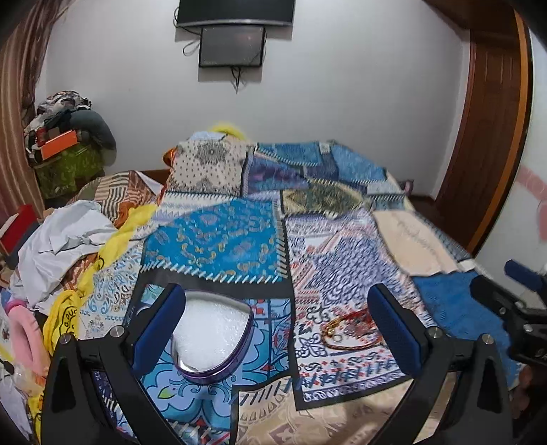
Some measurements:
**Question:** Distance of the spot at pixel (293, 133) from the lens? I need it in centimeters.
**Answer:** 145.6 centimeters

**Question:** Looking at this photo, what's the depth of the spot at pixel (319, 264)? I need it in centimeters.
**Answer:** 29.5 centimeters

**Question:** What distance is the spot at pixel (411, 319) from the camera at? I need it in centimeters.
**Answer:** 7.2 centimeters

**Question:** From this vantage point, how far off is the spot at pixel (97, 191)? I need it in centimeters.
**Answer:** 79.0 centimeters

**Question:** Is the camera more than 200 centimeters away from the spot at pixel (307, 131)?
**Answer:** no

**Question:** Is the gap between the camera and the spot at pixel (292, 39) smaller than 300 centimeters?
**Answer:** yes

